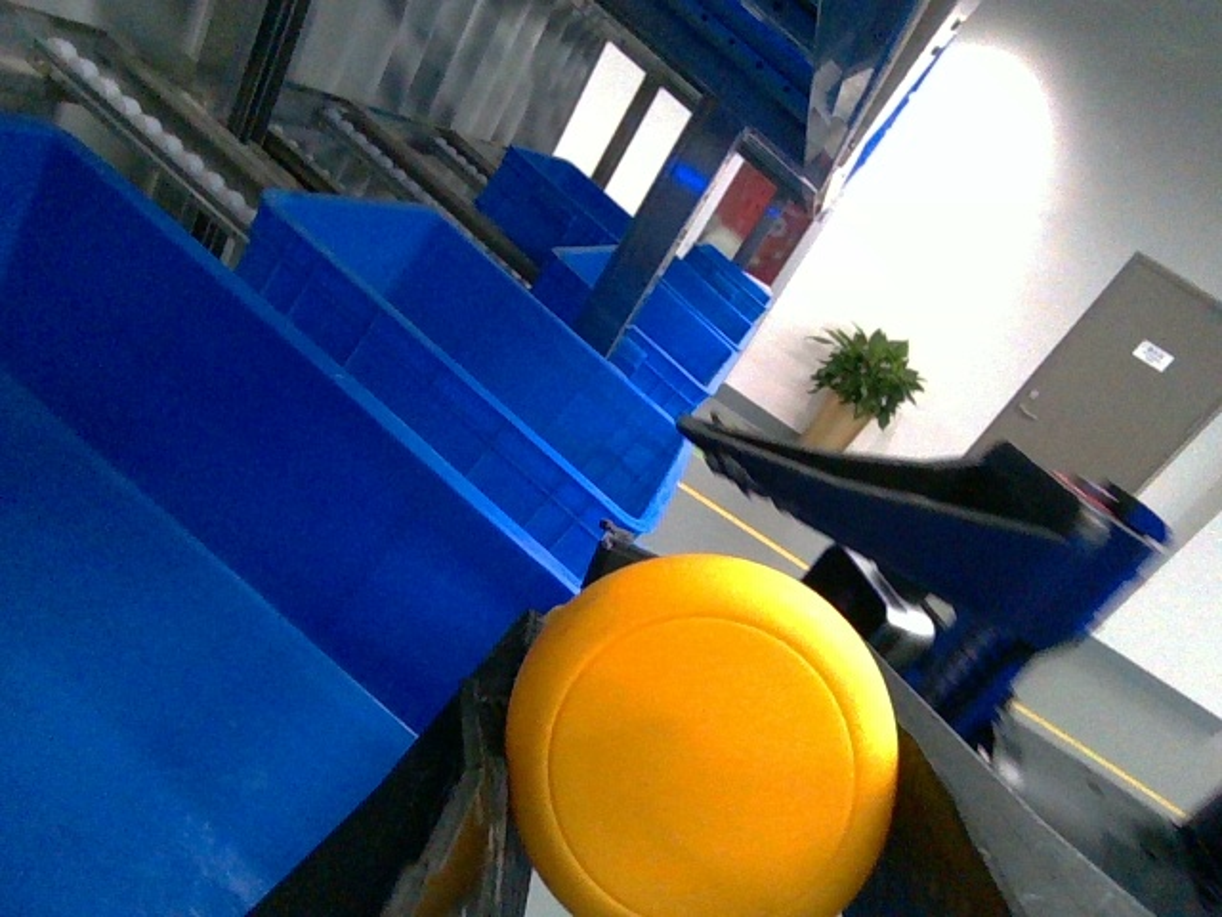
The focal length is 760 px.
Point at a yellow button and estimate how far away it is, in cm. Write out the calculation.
Pixel: (701, 736)
Edges: (508, 736), (894, 736)
Size in pixels = 894 − 508 = 386 px
Real size ≈ 3.7 cm
Distance = focal length × real size ÷ size in pixels = 760 × 3.7 ÷ 386 = 7.3 cm
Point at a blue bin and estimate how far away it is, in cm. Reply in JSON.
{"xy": [562, 396], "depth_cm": 87.6}
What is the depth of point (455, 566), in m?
0.45
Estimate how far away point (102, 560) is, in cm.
45.3
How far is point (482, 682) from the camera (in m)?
0.08
